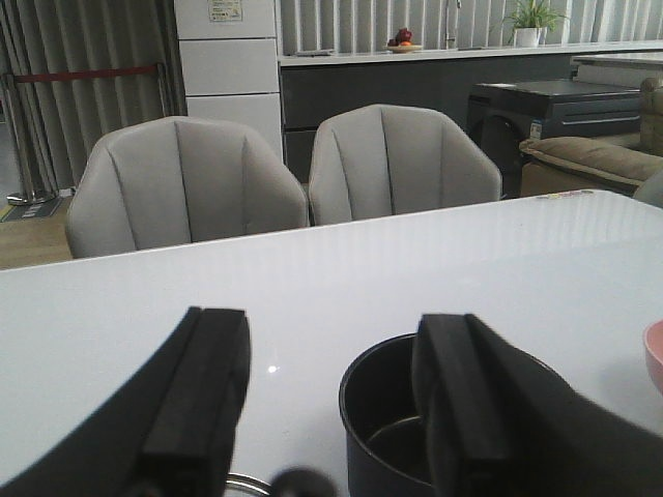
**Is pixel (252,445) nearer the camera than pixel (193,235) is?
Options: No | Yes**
Yes

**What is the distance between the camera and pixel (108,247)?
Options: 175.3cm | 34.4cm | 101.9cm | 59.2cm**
101.9cm

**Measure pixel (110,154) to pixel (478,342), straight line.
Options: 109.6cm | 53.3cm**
109.6cm

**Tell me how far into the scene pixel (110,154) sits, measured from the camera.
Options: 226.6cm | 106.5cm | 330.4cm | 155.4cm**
106.5cm

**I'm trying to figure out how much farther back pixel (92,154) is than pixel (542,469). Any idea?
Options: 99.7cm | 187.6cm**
99.7cm

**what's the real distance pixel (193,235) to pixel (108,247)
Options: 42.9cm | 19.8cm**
19.8cm

